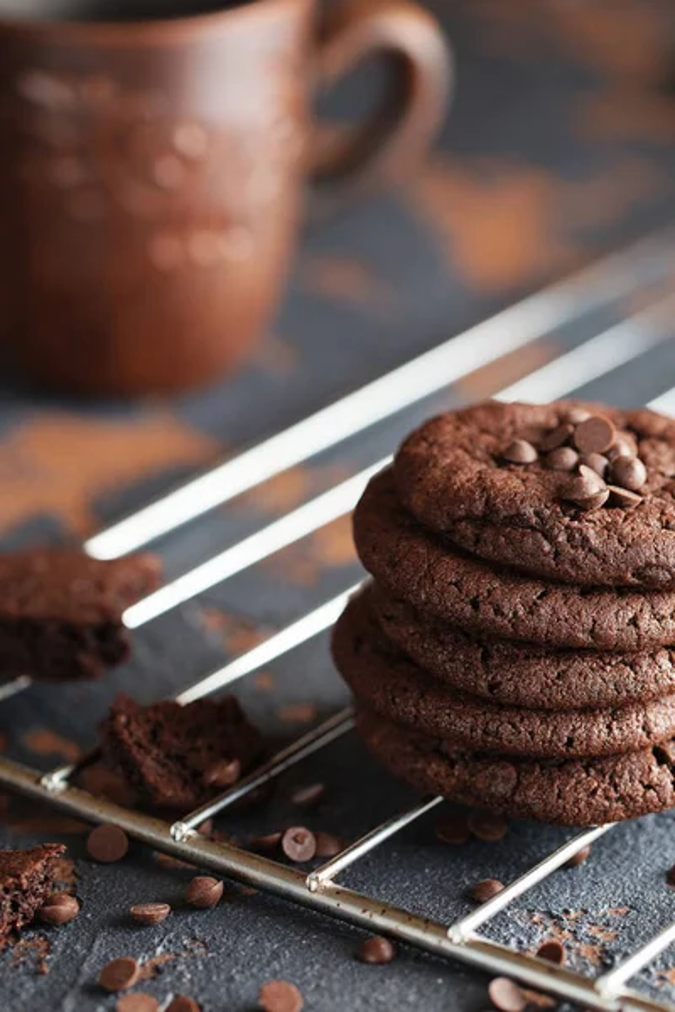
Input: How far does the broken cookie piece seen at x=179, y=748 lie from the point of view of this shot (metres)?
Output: I'd estimate 0.491 metres.
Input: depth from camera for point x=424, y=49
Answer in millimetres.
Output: 631 millimetres from the camera.
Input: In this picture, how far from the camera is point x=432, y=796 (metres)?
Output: I'd say 0.485 metres.
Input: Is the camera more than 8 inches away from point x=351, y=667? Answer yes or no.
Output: yes
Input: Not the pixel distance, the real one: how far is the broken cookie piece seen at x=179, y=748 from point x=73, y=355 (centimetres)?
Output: It comes to 15.7 centimetres.
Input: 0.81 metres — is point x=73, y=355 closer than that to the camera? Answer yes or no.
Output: yes
